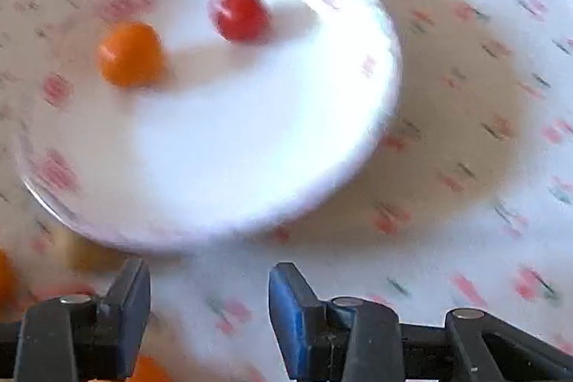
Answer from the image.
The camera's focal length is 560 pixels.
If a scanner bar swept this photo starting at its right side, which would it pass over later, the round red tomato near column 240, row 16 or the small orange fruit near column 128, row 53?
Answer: The small orange fruit.
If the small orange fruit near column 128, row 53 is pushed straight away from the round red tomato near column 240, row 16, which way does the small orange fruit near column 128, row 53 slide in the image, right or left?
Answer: Left.
